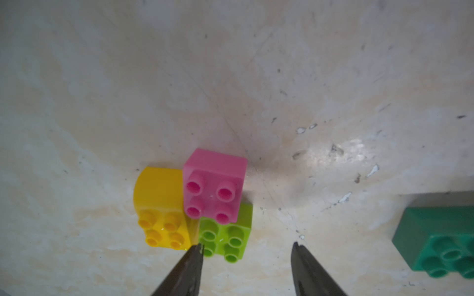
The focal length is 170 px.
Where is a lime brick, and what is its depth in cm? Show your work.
Position in the image: (224, 234)
Opposite edges: (199, 229), (250, 233)
Size in the image = √((250 - 199)² + (233 - 229)²) = 51 px
Actual size ≈ 3.0 cm
Distance from the camera = focal length · actual size / size in the image = 170 · 3.0 / 51 = 10.0 cm
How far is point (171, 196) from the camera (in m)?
0.097
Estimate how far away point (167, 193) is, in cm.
9.7
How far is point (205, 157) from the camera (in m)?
0.088
